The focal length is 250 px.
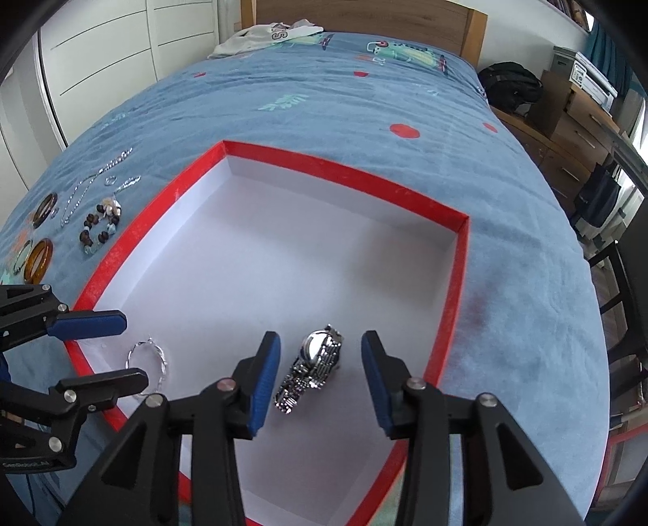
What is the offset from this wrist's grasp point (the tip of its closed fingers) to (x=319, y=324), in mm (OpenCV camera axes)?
(-2, -6, 12)

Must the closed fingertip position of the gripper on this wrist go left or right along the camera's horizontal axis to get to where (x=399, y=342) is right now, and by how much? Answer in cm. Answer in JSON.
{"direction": "right", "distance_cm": 4.4}

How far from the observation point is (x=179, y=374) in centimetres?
12.1

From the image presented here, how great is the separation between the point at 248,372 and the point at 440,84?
0.889m

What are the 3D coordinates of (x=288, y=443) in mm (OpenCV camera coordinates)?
(-16, 87, 104)

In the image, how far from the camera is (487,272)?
0.508 ft

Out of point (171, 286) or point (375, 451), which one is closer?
point (375, 451)

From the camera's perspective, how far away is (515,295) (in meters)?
0.142

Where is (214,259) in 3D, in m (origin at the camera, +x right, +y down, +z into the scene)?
(-0.075, -0.009, 0.164)

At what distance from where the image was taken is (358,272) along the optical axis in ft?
0.524

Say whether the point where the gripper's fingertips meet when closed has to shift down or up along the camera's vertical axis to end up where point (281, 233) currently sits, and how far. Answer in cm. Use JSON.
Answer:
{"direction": "up", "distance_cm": 6.5}

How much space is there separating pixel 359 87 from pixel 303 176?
389 millimetres

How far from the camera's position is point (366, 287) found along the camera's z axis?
154 mm

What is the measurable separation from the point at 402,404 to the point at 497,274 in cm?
14.2

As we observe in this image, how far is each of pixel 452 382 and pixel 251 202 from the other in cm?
19.3

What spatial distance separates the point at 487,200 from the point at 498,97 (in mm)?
1280

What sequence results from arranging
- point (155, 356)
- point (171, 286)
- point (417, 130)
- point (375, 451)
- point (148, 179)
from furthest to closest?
1. point (417, 130)
2. point (148, 179)
3. point (171, 286)
4. point (155, 356)
5. point (375, 451)

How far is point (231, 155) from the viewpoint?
0.190m

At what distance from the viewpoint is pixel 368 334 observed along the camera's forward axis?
0.361ft

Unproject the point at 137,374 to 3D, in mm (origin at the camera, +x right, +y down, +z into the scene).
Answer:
(-94, 52, 94)

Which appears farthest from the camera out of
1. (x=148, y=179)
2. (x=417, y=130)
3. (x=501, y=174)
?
(x=417, y=130)

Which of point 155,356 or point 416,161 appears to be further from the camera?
point 416,161

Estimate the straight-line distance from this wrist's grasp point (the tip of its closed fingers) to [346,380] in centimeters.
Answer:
2.5

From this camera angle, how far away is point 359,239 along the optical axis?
17.4 cm

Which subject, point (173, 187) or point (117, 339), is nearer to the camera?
point (117, 339)

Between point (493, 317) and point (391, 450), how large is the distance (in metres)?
0.105

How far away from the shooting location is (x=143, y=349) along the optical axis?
0.412 ft
